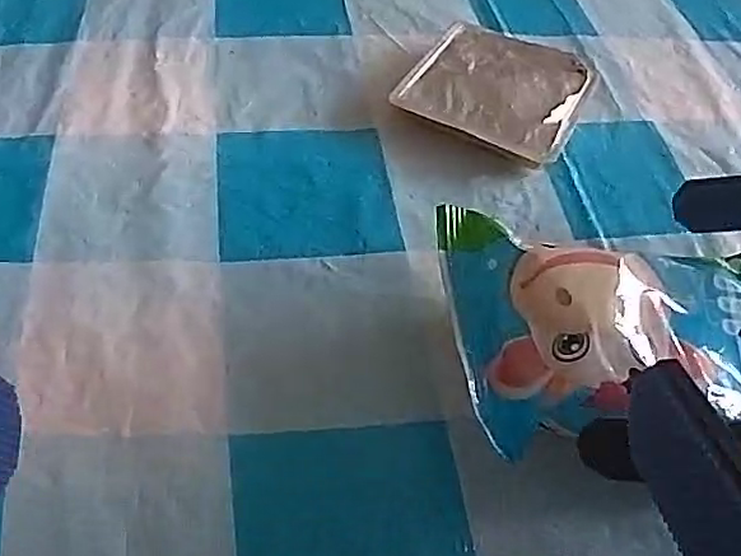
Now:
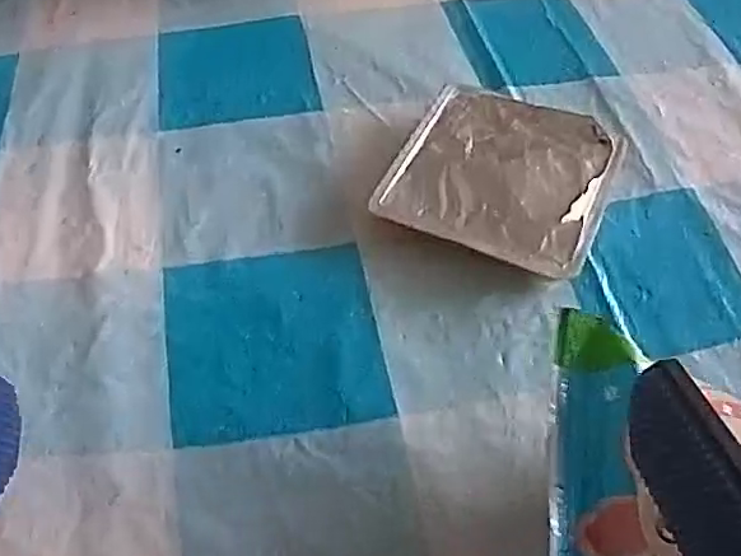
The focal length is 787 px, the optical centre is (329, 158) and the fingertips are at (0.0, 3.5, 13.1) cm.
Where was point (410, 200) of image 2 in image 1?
[422, 98]
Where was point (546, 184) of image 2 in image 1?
[532, 96]
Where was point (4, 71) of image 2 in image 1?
out of view
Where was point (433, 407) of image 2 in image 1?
[434, 247]
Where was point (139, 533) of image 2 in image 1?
[189, 318]
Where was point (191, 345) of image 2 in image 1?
[238, 189]
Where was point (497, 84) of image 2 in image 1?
[496, 28]
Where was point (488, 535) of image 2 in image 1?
[473, 344]
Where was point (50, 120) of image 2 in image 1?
[121, 22]
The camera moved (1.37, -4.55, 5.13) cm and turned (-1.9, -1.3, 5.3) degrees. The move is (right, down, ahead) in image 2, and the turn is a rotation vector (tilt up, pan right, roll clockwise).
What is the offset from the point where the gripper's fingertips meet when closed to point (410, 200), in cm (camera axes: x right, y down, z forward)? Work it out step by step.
Match in image 1: (422, 98)
Lens distortion: small
With the camera's turn undone = (422, 98) rotated by (1.9, 1.3, -5.3) degrees = (433, 62)
Disparity in y = 62 − 200 = -138 px
Pixels from centre = 62 − 158 = -96 px
Depth = (focal length × move down − pixels from centre × move ahead) / disparity = (787 × (-4.55) − (-96) × 5.13) / (-138) = (-3580.85 − (-492.48)) / (-138) = -3088.37 / (-138) = 22.4 cm
Right of the camera = (x − centre x) × depth / focal length = (410 − 329) × 22.4 / 787 = 2.3 cm
Down from the camera = (y − centre y) × depth / focal length = (200 − 158) × 22.4 / 787 = 1.2 cm
Offset = (right, down, depth) − fingertips = (2.3, 1.2, 22.4) − (0.0, 3.5, 13.1) = (2.3, -2.3, 9.3) cm
Would the fingertips close on that exact spot? no
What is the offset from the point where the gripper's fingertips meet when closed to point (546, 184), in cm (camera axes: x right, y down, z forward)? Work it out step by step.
Match in image 1: (532, 96)
Lens distortion: small
With the camera's turn undone = (532, 96) rotated by (1.9, 1.3, -5.3) degrees = (544, 50)
Disparity in y = 50 − 184 = -134 px
Pixels from centre = 50 − 158 = -108 px
Depth = (focal length × move down − pixels from centre × move ahead) / disparity = (787 × (-4.55) − (-108) × 5.13) / (-134) = (-3580.85 − (-554.04)) / (-134) = -3026.81 / (-134) = 22.6 cm
Right of the camera ≈ 6.4 cm
Down from the camera ≈ 0.8 cm
Offset = (right, down, depth) − fingertips = (6.4, 0.8, 22.6) − (0.0, 3.5, 13.1) = (6.4, -2.7, 9.5) cm
Would the fingertips close on that exact spot? no
